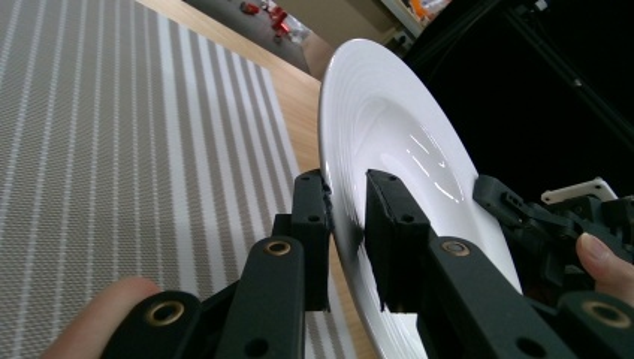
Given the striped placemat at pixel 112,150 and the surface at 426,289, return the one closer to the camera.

The surface at 426,289.

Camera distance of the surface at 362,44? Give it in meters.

Approx. 0.16 meters.

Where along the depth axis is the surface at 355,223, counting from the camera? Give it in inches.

Approx. 4 inches.

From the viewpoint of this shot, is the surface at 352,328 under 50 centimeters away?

Yes.

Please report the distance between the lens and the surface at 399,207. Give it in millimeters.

Approx. 79 millimeters.

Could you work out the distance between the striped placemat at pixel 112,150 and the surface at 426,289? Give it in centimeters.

Approx. 23 centimeters.

